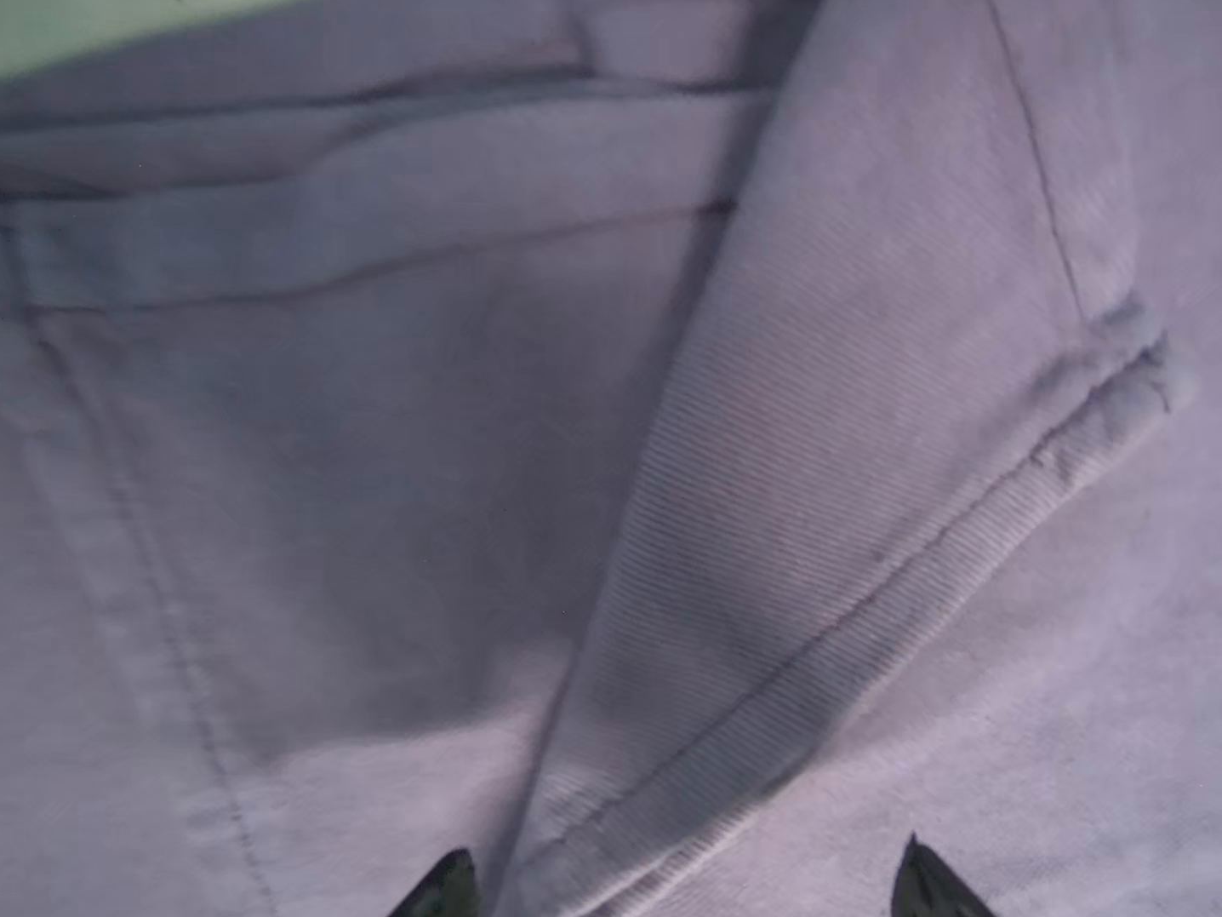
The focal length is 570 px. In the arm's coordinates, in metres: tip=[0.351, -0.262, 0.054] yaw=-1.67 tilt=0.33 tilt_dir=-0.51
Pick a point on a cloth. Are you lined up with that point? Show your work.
Cloth: pixel (526, 415)
Where the gripper would land: (672, 752)
Gap right in the picture ≈ -0.028 m
Gap up in the picture ≈ 0.066 m
Picture right, in the arm's axes = (cos(yaw), sin(yaw)) = (cos(-1.67), sin(-1.67)) = (-0.099, -0.995)
Picture up, in the arm's axes = (-sin(yaw), cos(yaw)) = (0.995, -0.099)
Move = gap right × picture right + gap up × picture up = -0.028 × (-0.099, -0.995) + 0.066 × (0.995, -0.099) = (0.068, 0.021) m
Target = tip + move = (0.351, -0.262) + (0.068, 0.021) = (0.419, -0.241) m
Distance to move = √(0.068² + 0.021²) = 0.071 m
Lined up (within 0.02 m)? 0.071 ≥ 0.02, so no
